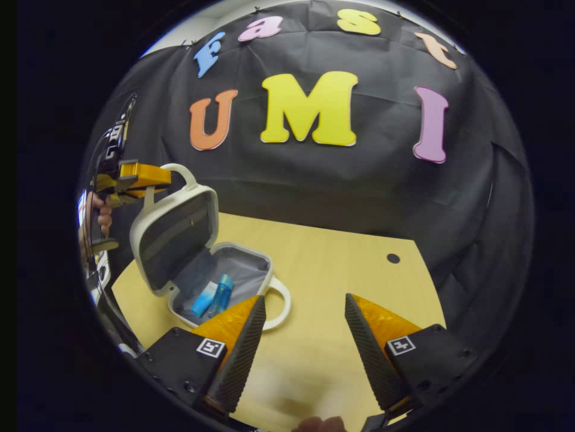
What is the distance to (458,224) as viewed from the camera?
60.7 centimetres

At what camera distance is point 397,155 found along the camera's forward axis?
0.590 m

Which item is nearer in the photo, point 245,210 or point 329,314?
point 329,314

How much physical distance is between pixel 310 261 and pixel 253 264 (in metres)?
0.184

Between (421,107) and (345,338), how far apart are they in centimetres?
83.3

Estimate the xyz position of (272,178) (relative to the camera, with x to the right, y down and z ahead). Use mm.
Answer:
(-63, -178, 805)

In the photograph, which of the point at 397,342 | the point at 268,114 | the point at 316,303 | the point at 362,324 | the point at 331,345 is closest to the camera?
the point at 397,342

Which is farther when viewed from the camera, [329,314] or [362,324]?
[329,314]

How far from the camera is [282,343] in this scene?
33.3 centimetres

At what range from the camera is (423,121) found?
495 mm

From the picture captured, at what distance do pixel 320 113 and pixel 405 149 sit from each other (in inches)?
13.27

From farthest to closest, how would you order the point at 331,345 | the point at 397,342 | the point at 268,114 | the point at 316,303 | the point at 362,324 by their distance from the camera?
the point at 268,114
the point at 316,303
the point at 331,345
the point at 362,324
the point at 397,342

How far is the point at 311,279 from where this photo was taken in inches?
20.64

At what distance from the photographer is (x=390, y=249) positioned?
2.096 feet

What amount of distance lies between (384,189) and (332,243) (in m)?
0.302

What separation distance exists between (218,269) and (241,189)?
1.574 feet

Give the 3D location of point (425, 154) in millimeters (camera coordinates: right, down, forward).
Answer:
(484, -266, 548)

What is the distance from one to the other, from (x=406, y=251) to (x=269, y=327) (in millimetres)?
572

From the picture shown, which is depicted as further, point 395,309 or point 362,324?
point 395,309

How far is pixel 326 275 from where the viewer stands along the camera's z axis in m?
0.536

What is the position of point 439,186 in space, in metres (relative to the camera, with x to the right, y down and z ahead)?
(0.575, -0.145, 0.581)

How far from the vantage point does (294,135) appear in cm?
70.2

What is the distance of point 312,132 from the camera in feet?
2.199
